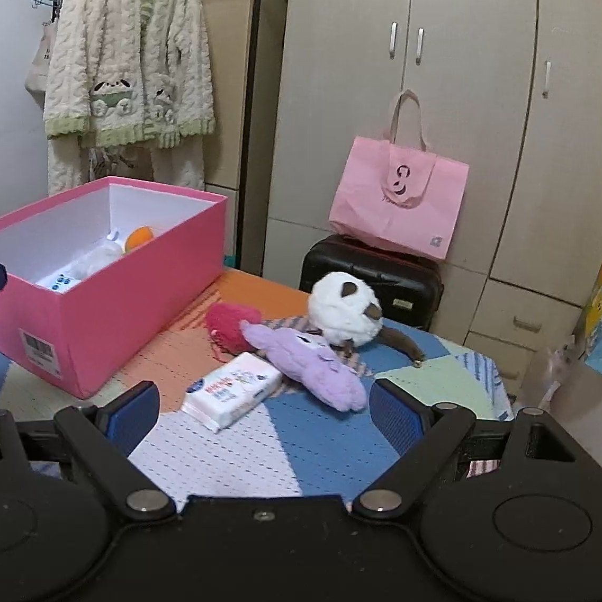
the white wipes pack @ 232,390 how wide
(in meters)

0.047

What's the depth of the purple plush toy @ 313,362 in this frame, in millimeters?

331

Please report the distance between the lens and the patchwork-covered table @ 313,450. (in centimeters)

30.0

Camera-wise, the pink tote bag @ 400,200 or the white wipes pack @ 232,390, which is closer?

white wipes pack

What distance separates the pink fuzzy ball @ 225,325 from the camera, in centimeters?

38.8

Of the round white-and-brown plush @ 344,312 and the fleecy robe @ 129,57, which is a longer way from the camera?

fleecy robe

